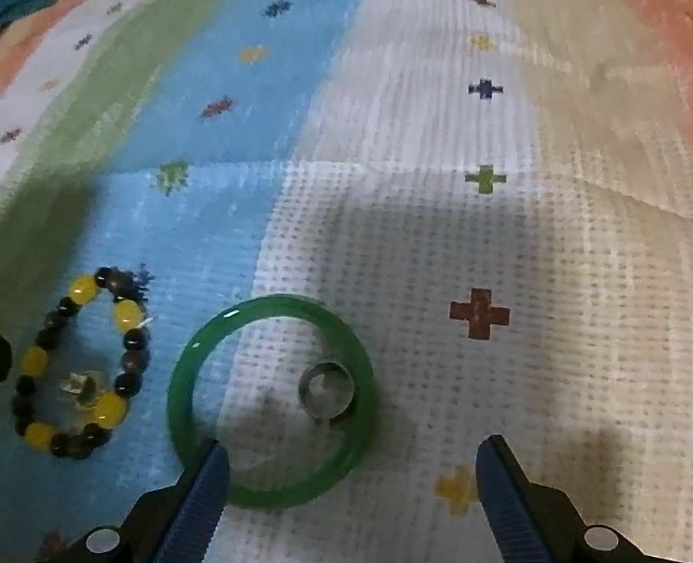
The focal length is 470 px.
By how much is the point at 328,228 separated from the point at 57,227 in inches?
5.96

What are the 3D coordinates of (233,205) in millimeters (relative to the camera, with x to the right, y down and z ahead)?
(-48, -33, 198)

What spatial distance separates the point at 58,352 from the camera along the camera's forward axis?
7.02 inches

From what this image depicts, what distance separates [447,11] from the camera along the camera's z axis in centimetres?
26.1

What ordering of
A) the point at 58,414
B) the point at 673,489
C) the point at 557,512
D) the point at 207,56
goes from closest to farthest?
the point at 557,512 < the point at 673,489 < the point at 58,414 < the point at 207,56

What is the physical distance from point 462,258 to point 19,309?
0.21 meters

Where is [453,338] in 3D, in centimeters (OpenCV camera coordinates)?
(3.5, 1.9, 15.1)

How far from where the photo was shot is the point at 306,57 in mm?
251

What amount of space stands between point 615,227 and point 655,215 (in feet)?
0.08

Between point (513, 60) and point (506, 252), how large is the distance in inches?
5.11

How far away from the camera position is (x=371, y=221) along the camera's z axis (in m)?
0.18

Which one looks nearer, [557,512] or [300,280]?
[557,512]

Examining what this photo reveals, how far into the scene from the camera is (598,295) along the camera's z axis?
0.15m

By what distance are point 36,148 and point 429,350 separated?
288mm

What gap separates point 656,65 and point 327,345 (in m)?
0.26

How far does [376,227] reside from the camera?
178 mm

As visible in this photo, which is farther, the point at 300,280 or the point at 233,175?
the point at 233,175

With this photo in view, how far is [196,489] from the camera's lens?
0.09 meters

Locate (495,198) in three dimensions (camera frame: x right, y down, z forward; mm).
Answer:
(57, -33, 176)

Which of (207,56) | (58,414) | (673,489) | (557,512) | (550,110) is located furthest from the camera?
(207,56)

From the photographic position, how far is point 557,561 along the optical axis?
63 mm

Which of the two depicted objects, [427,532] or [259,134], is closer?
[427,532]

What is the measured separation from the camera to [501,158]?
18.5cm
